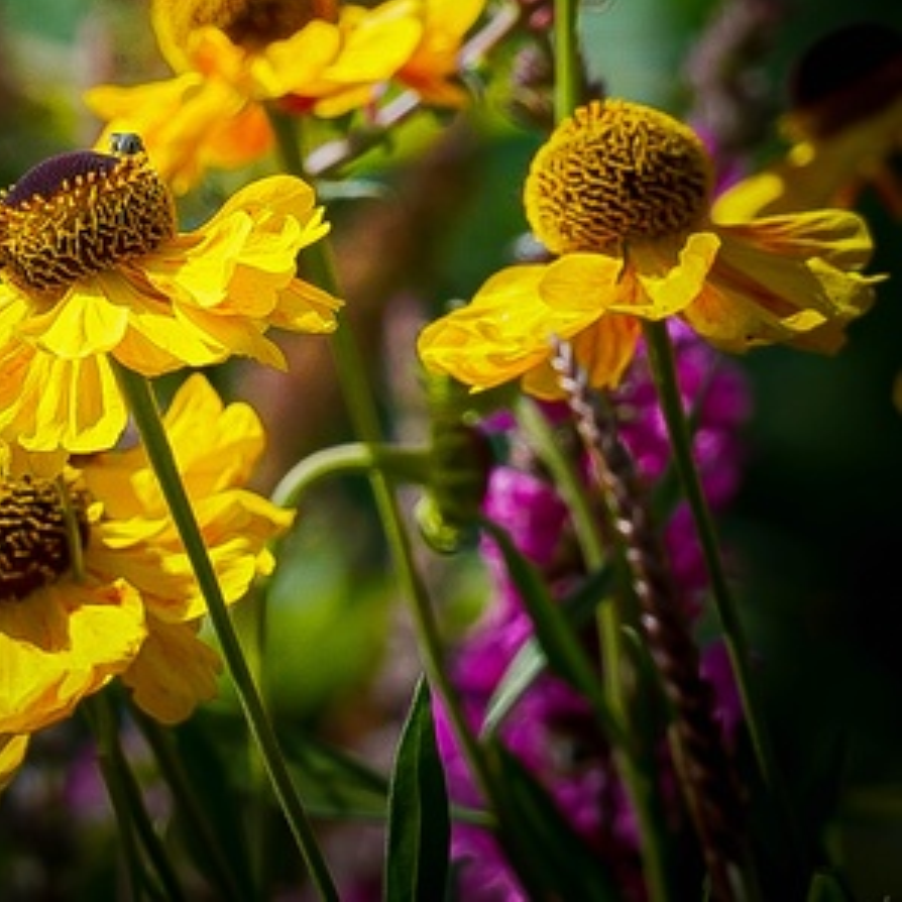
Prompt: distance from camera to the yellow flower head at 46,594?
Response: 34.2 cm

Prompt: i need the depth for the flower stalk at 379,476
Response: 35.6 cm

